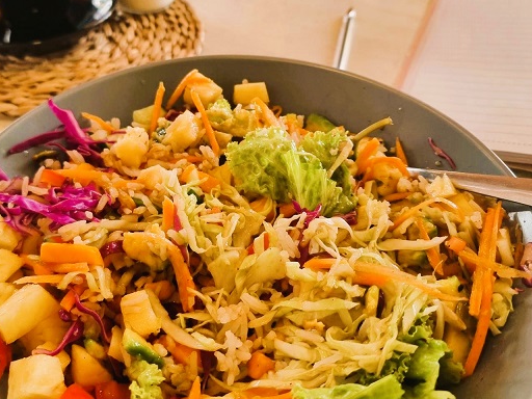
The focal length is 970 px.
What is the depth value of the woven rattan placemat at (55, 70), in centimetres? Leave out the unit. 60.5
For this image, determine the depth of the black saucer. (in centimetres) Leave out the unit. 63.1
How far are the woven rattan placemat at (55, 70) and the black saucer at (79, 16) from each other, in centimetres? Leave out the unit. 4.7
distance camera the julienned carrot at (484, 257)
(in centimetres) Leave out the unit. 43.8
